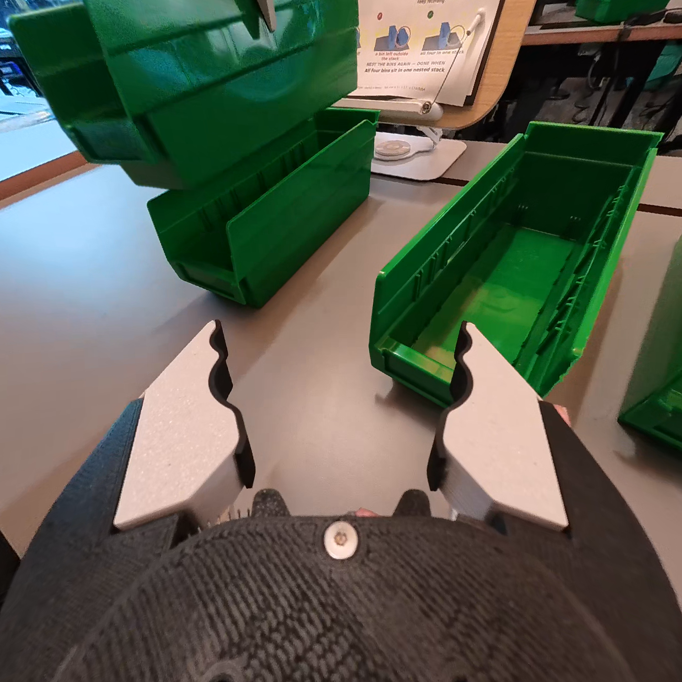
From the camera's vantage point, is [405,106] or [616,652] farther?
[405,106]

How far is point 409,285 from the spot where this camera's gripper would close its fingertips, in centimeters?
7.4

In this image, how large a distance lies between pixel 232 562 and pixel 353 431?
0.175 metres

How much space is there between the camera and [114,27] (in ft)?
0.494

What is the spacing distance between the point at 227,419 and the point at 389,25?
494mm

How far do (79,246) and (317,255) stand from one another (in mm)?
367

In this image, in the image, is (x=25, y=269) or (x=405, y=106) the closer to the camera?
(x=405, y=106)

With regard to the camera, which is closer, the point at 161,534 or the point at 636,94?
the point at 161,534

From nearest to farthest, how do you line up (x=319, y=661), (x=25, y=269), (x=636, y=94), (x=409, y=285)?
(x=319, y=661), (x=409, y=285), (x=25, y=269), (x=636, y=94)

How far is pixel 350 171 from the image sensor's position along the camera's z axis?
0.359 meters

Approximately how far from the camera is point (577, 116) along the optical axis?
7.414ft

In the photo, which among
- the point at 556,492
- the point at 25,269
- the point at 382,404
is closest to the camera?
the point at 556,492

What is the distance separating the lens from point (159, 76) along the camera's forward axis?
173 millimetres

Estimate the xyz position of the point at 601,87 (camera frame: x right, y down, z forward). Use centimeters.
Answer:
(224.8, -218.4, 246.5)

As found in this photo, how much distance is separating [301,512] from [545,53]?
5.968ft

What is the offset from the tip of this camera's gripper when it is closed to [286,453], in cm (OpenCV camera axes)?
(-4.0, 9.7, 5.8)

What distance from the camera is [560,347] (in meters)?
0.149

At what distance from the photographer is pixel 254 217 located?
0.243 meters

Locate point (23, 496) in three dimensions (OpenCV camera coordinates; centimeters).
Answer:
(-23.2, 11.4, 20.9)

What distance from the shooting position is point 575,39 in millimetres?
1042

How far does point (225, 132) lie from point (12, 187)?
689 mm

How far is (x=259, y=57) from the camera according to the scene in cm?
22.4

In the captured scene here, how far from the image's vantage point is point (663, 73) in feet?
7.515

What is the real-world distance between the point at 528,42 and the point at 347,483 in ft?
5.579

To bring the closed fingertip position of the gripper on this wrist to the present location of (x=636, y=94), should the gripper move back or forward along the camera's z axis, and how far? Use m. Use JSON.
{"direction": "forward", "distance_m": 1.086}

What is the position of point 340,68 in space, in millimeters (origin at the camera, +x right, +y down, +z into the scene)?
(-1, -287, 301)

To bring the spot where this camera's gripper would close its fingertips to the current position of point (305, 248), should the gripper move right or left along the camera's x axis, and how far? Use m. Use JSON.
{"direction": "left", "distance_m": 0.041}
